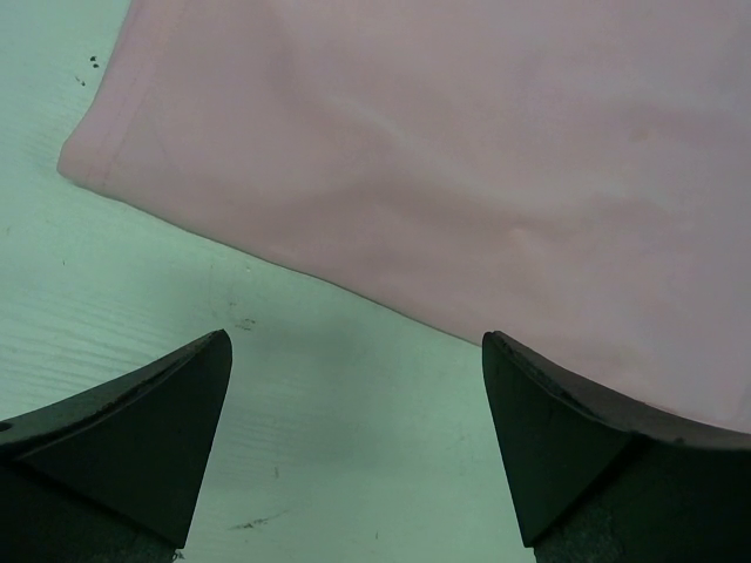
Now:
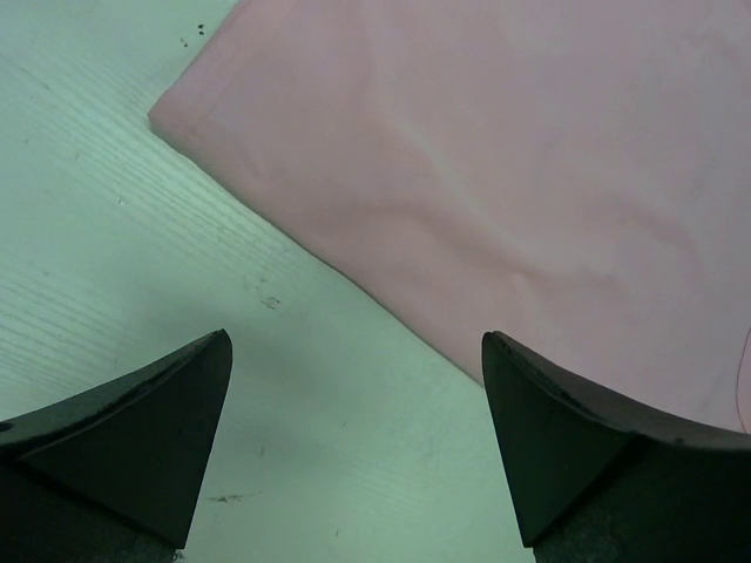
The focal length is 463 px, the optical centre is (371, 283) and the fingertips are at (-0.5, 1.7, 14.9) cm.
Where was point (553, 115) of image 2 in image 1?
[522, 33]
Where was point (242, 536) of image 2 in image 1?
[277, 556]
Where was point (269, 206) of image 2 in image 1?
[216, 227]
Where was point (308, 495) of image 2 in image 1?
[336, 505]
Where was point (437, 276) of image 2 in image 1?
[420, 254]
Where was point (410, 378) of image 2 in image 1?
[419, 365]
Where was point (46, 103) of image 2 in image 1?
out of view
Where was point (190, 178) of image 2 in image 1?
[127, 220]
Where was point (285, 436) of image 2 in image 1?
[298, 452]
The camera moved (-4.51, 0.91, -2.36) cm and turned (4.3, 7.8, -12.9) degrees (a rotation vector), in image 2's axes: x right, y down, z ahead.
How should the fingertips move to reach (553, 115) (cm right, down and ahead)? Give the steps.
In image 1: (522, 33)
Lens distortion: small
Without the rotation = (522, 33) rotated by (-4.3, -7.8, 12.9) degrees = (495, 115)
Shift in x = 495 - 553 = -58 px
Pixels from centre = 495 - 371 = 124 px
Depth = (focal length * move right - pixels from centre * move ahead) / shift = (463 * (-4.51) - 124 * (-2.36)) / (-58) = (-2088.13 - (-292.64)) / (-58) = -1795.49 / (-58) = 31.0 cm
Right of the camera = (x - centre x) * depth / focal length = (553 - 371) * 31.0 / 463 = 12.2 cm
Down from the camera = (y - centre y) * depth / focal length = (115 - 283) * 31.0 / 463 = -11.2 cm
From the fingertips = (right, down, depth) - fingertips = (12.2, -11.2, 31.0) - (-0.5, 1.7, 14.9) = (12.7, -12.9, 16.1) cm
Would the fingertips close on that exact spot? no
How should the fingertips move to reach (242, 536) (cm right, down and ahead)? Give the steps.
In image 1: (277, 556)
Lens distortion: small
Without the rotation = (277, 556) rotated by (-4.3, -7.8, 12.9) degrees = (133, 581)
Shift in x = 133 - 242 = -109 px
Pixels from centre = 133 - 371 = -238 px
Depth = (focal length * move right - pixels from centre * move ahead) / shift = (463 * (-4.51) - (-238) * (-2.36)) / (-109) = (-2088.13 - 561.68) / (-109) = -2649.81 / (-109) = 24.3 cm
Right of the camera ≈ -6.9 cm
Down from the camera ≈ 13.5 cm
From the fingertips = (right, down, depth) - fingertips = (-6.9, 13.5, 24.3) - (-0.5, 1.7, 14.9) = (-6.4, 11.8, 9.4) cm
Would the fingertips close on that exact spot? no
